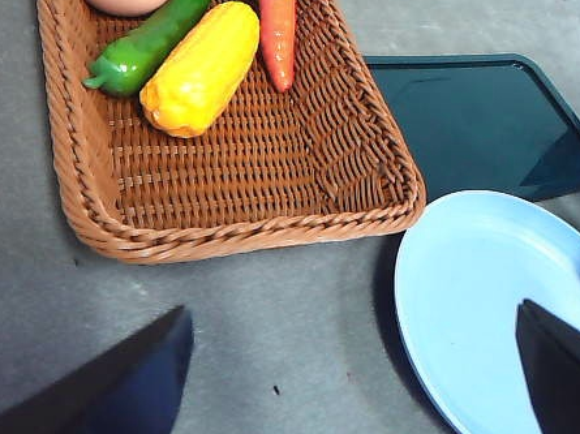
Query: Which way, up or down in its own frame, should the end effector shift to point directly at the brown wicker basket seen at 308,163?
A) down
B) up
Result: A
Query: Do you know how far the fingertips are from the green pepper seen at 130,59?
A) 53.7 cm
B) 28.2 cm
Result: B
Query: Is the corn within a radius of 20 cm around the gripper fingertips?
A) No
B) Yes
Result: A
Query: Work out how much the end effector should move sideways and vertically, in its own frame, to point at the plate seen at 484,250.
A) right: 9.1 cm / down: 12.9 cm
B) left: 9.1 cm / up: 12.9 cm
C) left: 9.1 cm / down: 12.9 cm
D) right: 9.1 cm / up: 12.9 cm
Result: A
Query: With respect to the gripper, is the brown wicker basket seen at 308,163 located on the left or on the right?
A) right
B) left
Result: B
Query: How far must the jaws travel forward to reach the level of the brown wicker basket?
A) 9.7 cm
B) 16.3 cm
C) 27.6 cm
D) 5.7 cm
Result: C
